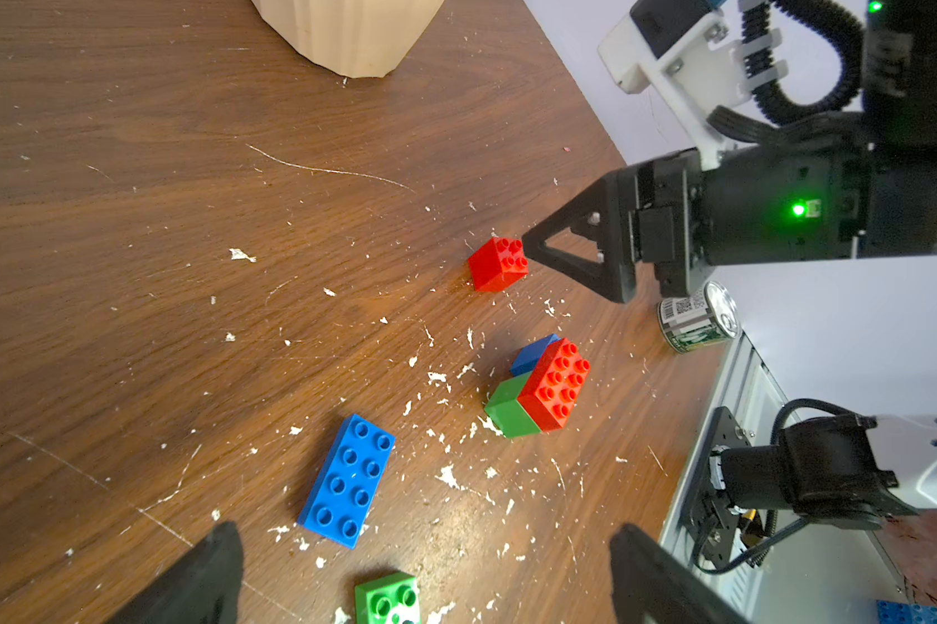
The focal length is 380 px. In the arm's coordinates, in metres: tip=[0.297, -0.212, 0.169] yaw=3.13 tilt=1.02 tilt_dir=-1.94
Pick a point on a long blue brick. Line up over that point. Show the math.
Long blue brick: pixel (334, 513)
Where the gripper would land: (294, 517)
Gap right in the image ≈ 0.019 m
Gap up in the image ≈ 0.001 m
Image right, in the arm's axes = (cos(yaw), sin(yaw)) = (cos(3.13), sin(3.13)) = (-1.000, 0.012)
Image up, in the arm's axes = (-sin(yaw), cos(yaw)) = (-0.012, -1.000)
Move = gap right × image right + gap up × image up = 0.019 × (-1.000, 0.012) + 0.001 × (-0.012, -1.000) = (-0.019, -0.001) m
New position = tip + move = (0.297, -0.212) + (-0.019, -0.001) = (0.278, -0.213) m
Length of the move = √((-0.019)² + (-0.001)²) = 0.019 m
Lined up already (within 0.02 m)? 0.019 < 0.02, so yes
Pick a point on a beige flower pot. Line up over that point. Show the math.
Beige flower pot: pixel (353, 7)
Where the gripper would land: (294, 517)
Gap right in the image ≈ -0.018 m (measured parallel to the ground, though from here the point appears right of the landing spot)
Gap up in the image ≈ 0.321 m
Image right, in the arm's axes = (cos(yaw), sin(yaw)) = (cos(3.13), sin(3.13)) = (-1.000, 0.012)
Image up, in the arm's axes = (-sin(yaw), cos(yaw)) = (-0.012, -1.000)
Move = gap right × image right + gap up × image up = -0.018 × (-1.000, 0.012) + 0.321 × (-0.012, -1.000) = (0.014, -0.321) m
New position = tip + move = (0.297, -0.212) + (0.014, -0.321) = (0.311, -0.533) m
Length of the move = √(0.014² + (-0.321)²) = 0.321 m
Lined up already (within 0.02 m)? 0.321 ≥ 0.02, so no
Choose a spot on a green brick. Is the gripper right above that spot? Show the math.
Green brick: pixel (386, 599)
Where the gripper would land: (294, 517)
Gap right in the image ≈ 0.051 m
Gap up in the image ≈ -0.038 m
Image right, in the arm's axes = (cos(yaw), sin(yaw)) = (cos(3.13), sin(3.13)) = (-1.000, 0.012)
Image up, in the arm's axes = (-sin(yaw), cos(yaw)) = (-0.012, -1.000)
Move = gap right × image right + gap up × image up = 0.051 × (-1.000, 0.012) + (-0.038) × (-0.012, -1.000) = (-0.051, 0.039) m
New position = tip + move = (0.297, -0.212) + (-0.051, 0.039) = (0.246, -0.173) m
Length of the move = √((-0.051)² + 0.039²) = 0.064 m
Lined up (within 0.02 m)? 0.064 ≥ 0.02, so no
